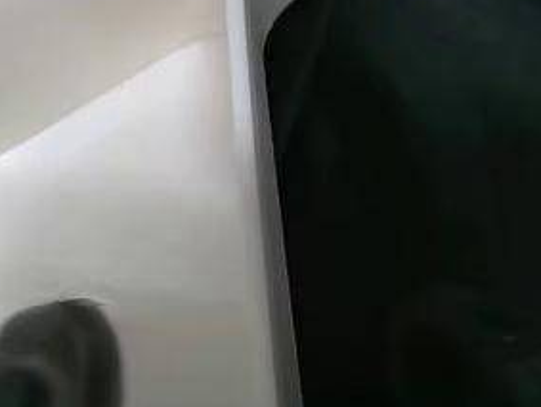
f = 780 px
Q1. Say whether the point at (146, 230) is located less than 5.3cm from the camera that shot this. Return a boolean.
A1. False

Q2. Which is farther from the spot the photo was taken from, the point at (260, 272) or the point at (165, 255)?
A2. point at (165, 255)

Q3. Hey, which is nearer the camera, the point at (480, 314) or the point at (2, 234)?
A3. point at (480, 314)

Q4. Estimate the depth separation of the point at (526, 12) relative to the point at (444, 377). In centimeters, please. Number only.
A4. 4.8

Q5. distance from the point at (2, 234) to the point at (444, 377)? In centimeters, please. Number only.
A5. 8.3

